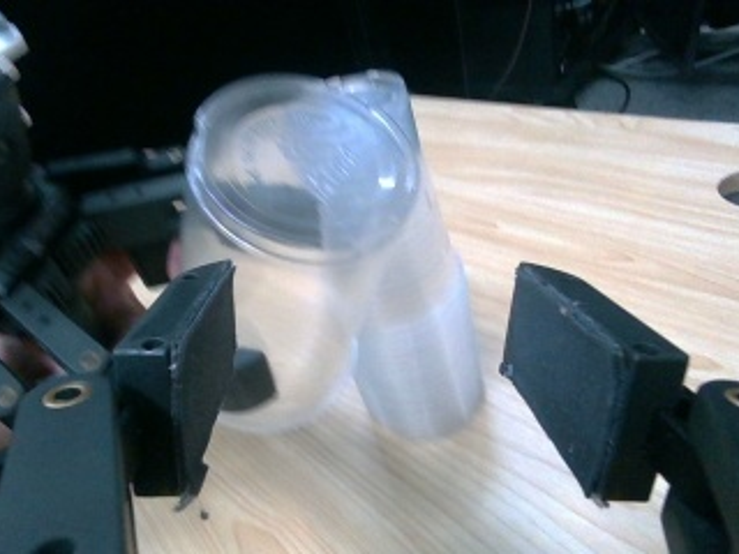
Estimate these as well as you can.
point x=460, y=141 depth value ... 53 cm
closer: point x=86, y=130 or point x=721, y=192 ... Point x=721, y=192
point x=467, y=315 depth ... 25 cm
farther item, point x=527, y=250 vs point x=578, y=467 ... Point x=527, y=250
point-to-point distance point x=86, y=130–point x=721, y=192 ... 103 cm
